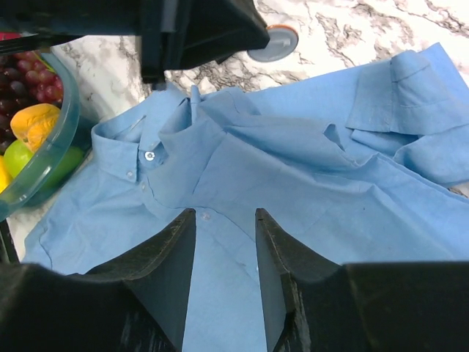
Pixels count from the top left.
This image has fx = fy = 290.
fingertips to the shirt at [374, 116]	22.5 cm
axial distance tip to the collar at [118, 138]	20.8 cm
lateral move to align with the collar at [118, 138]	15.1 cm to the left
